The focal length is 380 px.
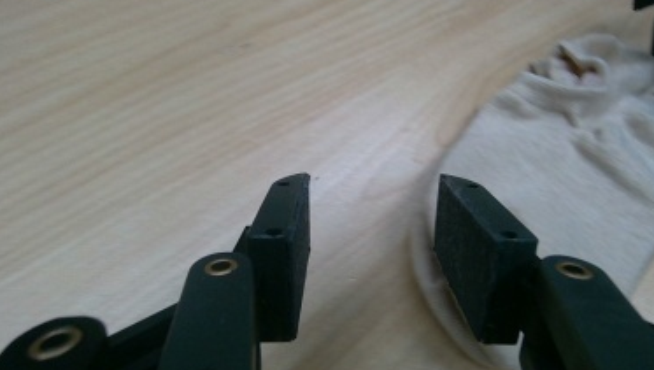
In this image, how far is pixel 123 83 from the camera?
0.182m

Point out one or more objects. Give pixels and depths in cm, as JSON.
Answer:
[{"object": "sock", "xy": [579, 149], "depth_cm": 16.2}]

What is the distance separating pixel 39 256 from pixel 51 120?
0.065m

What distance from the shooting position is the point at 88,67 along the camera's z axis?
7.33 inches

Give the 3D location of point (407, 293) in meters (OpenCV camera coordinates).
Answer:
(0.029, 0.039, 0.135)

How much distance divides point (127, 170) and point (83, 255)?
3.7 centimetres

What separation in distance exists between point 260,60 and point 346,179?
83 millimetres

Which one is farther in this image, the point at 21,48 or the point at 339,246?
the point at 21,48

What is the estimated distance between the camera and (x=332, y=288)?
0.134m

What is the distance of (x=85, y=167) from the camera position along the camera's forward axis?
0.156 metres

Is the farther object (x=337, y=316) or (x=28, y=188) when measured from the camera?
(x=28, y=188)

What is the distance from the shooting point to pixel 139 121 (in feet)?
0.558

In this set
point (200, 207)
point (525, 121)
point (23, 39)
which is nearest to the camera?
point (200, 207)

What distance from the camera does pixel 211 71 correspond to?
190 millimetres

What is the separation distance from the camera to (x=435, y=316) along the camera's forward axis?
13.1cm

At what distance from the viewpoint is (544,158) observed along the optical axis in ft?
0.525

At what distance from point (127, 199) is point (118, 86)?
0.209ft

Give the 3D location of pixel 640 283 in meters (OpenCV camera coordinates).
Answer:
(0.114, 0.036, 0.134)
